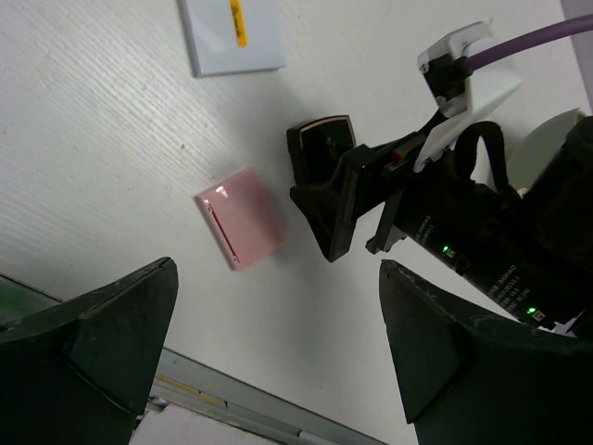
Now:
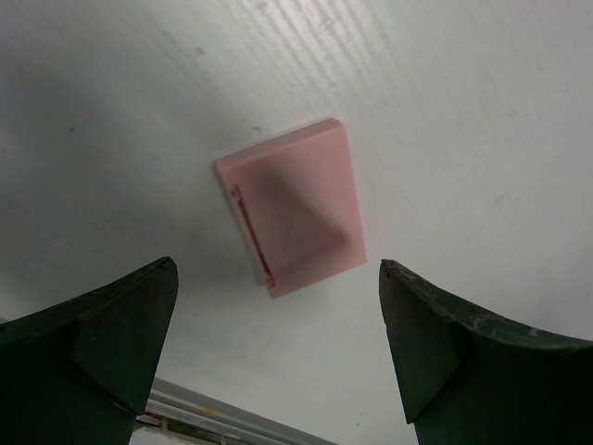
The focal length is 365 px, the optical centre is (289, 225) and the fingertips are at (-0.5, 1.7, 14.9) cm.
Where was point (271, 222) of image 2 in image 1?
[230, 223]
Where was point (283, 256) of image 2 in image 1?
[241, 243]
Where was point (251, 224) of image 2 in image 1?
[221, 226]
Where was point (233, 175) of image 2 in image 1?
[207, 199]
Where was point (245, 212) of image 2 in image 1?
[217, 220]
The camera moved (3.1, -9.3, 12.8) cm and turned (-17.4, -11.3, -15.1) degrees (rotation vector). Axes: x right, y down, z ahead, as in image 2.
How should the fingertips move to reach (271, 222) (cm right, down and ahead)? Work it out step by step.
Match in image 1: (230, 223)
Lens distortion: small
With the camera's turn undone = (230, 223) rotated by (17.4, 11.3, 15.1) degrees = (319, 103)
Shift in y = 103 − 222 = -119 px
Pixels from centre = 103 − 225 = -122 px
Depth = (focal length × move down − pixels from centre × move ahead) ÷ shift = (365 × (-9.3) − (-122) × 12.8) ÷ (-119) = (-3394.5 − (-1561.6)) ÷ (-119) = -1832.9 ÷ (-119) = 15.4 cm
Right of the camera = (x − centre x) × depth ÷ focal length = (271 − 289) × 15.4 ÷ 365 = -0.8 cm
Down from the camera = (y − centre y) × depth ÷ focal length = (222 − 225) × 15.4 ÷ 365 = -0.1 cm
Offset = (right, down, depth) − fingertips = (-0.8, -0.1, 15.4) − (-0.5, 1.7, 14.9) = (-0.3, -1.8, 0.5) cm
Would closing now pinch that exact spot? no
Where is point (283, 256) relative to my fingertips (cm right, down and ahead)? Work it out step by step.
Match in image 1: (241, 243)
Lens distortion: small
With the camera's turn undone = (241, 243) rotated by (17.4, 11.3, 15.1) degrees = (324, 127)
Shift in y = 127 − 256 = -129 px
Pixels from centre = 127 − 225 = -98 px
Depth = (focal length × move down − pixels from centre × move ahead) ÷ shift = (365 × (-9.3) − (-98) × 12.8) ÷ (-129) = (-3394.5 − (-1254.4)) ÷ (-129) = -2140.1 ÷ (-129) = 16.6 cm
Right of the camera = (x − centre x) × depth ÷ focal length = (283 − 289) × 16.6 ÷ 365 = -0.3 cm
Down from the camera = (y − centre y) × depth ÷ focal length = (256 − 225) × 16.6 ÷ 365 = 1.4 cm
Offset = (right, down, depth) − fingertips = (-0.3, 1.4, 16.6) − (-0.5, 1.7, 14.9) = (0.2, -0.3, 1.7) cm
Would closing now pinch that exact spot? maybe
